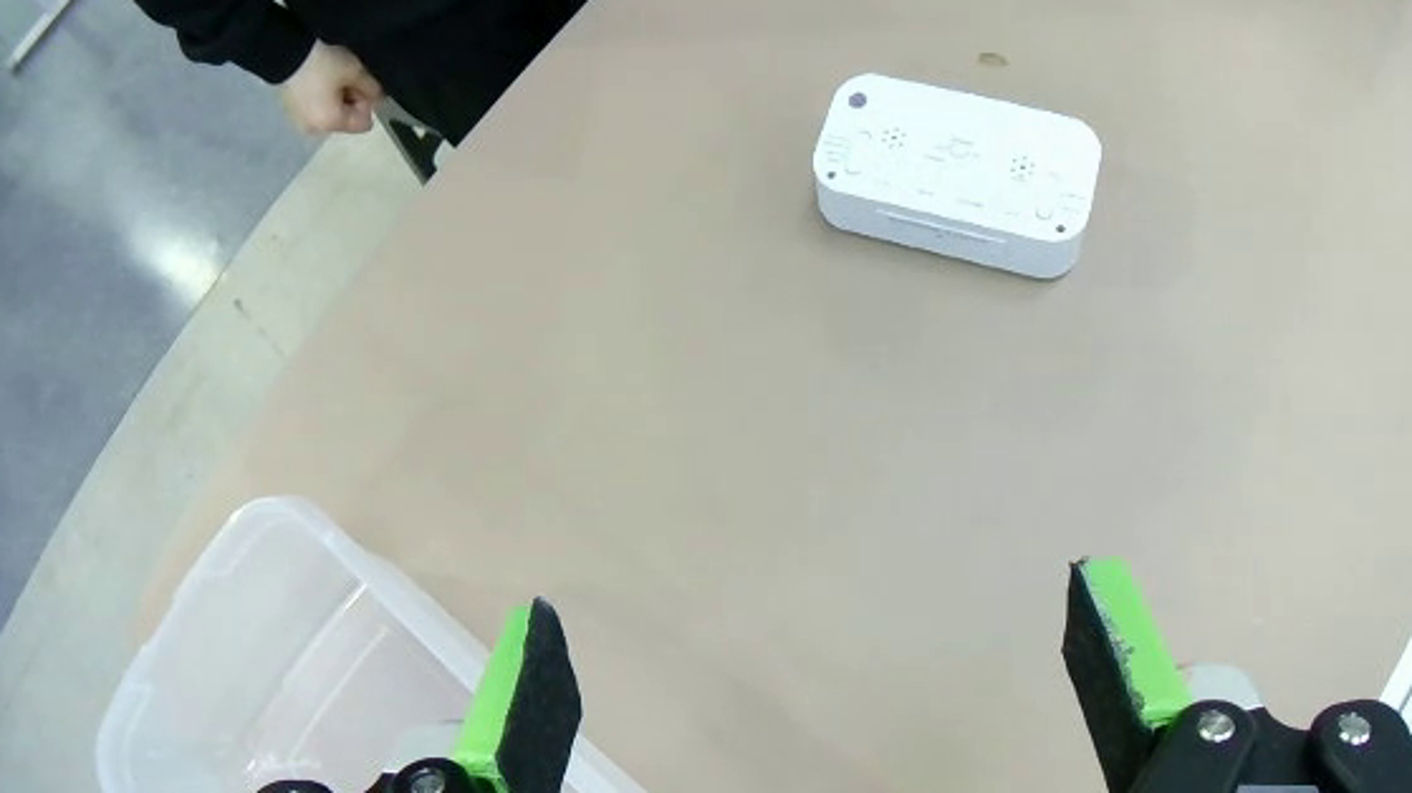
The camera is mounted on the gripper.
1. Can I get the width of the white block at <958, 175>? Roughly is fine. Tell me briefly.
About 8 cm across.
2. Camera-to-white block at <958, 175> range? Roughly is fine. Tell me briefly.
I'd estimate 42 cm.
